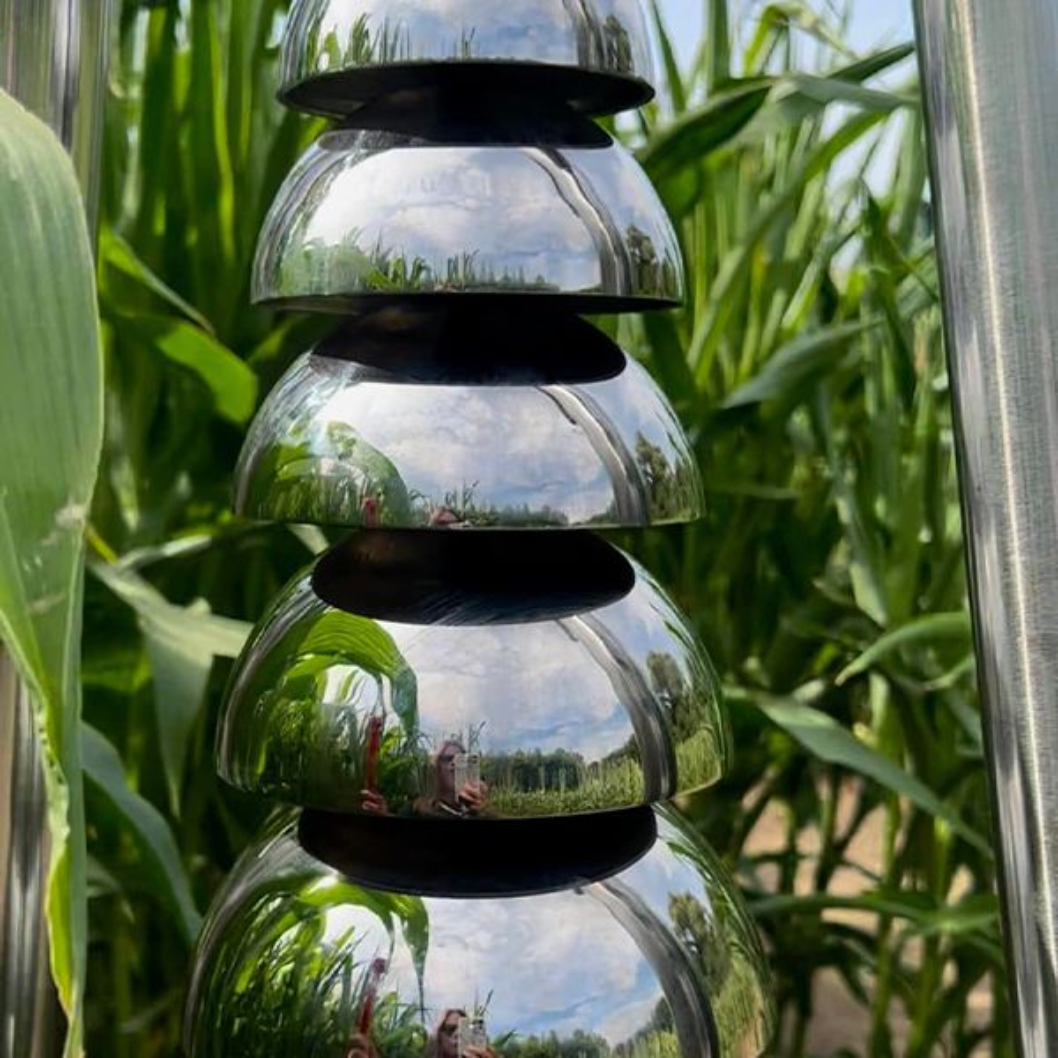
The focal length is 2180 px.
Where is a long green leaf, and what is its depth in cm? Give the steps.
Location: (175, 660)
Edges: (131, 568), (178, 813)
Size in pixels = √((178 − 131)² + (813 − 568)²) = 249 px
True size ≈ 15.9 cm
Depth = focal length × true size / size in pixels = 2180 × 15.9 / 249 = 139.2 cm
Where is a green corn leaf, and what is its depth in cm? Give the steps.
Location: (861, 760)
Edges: (752, 697), (990, 847)
Size in pixels = √((990 − 752)² + (847 − 697)²) = 281 px
True size ≈ 19.1 cm
Depth = focal length × true size / size in pixels = 2180 × 19.1 / 281 = 148.2 cm
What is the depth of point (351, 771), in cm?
81.0
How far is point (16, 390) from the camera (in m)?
0.606
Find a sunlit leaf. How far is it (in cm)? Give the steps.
Location: (141, 831)
Edges: (83, 727), (196, 935)
Size in pixels = √((196 − 83)² + (935 − 727)²) = 237 px
True size ≈ 14.2 cm
Depth = focal length × true size / size in pixels = 2180 × 14.2 / 237 = 130.6 cm
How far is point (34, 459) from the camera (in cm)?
60.7
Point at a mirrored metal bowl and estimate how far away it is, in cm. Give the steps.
Location: (482, 963)
Edges: (196, 963), (762, 958)
Size in pixels = √((762 − 196)² + (963 − 958)²) = 566 px
True size ≈ 21.0 cm
Depth = focal length × true size / size in pixels = 2180 × 21.0 / 566 = 80.9 cm
